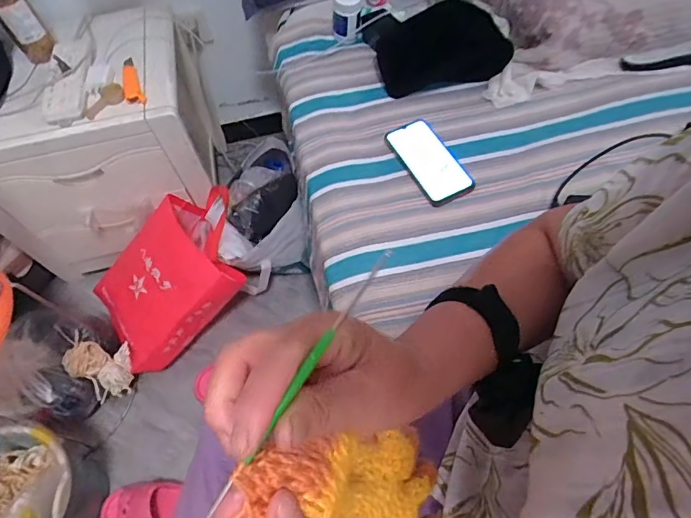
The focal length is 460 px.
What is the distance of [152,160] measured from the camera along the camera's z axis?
3.316 feet

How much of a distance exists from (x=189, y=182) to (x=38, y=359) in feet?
1.72

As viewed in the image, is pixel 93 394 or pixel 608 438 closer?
pixel 608 438

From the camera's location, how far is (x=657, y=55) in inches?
38.00

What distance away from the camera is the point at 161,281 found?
1.02 metres

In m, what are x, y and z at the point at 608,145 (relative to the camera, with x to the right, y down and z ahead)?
(0.466, -0.202, 0.813)

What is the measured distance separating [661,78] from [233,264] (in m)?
0.97

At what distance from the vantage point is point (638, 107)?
2.841ft

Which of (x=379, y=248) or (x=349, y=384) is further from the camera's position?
(x=379, y=248)

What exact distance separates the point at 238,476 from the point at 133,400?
3.365 ft

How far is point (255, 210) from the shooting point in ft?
3.35

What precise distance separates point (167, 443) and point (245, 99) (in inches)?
39.87

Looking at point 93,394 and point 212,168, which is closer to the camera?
point 93,394

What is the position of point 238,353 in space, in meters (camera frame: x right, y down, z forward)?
(-0.051, 0.045, 0.219)

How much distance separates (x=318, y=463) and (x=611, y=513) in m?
0.15

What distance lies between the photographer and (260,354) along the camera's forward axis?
22.3cm

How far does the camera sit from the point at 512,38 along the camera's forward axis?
2.878ft

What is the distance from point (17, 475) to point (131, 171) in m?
0.64

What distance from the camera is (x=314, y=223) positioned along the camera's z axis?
0.74 meters

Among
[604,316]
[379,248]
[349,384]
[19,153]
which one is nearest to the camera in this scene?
[349,384]

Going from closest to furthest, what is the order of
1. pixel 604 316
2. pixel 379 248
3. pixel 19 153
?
pixel 604 316 < pixel 379 248 < pixel 19 153

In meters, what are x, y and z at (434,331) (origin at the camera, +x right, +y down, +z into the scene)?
(0.061, 0.050, 0.317)

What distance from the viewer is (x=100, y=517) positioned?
3.211 ft
